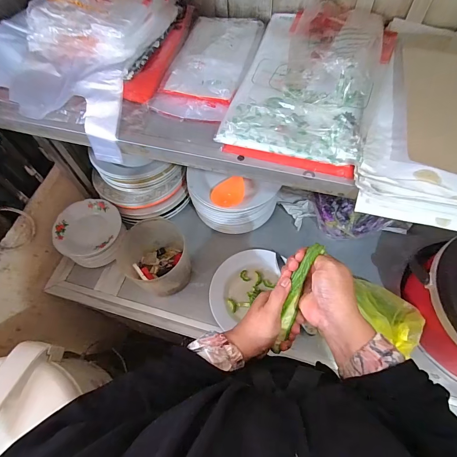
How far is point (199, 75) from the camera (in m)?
0.434
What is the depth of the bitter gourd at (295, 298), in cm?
40.3
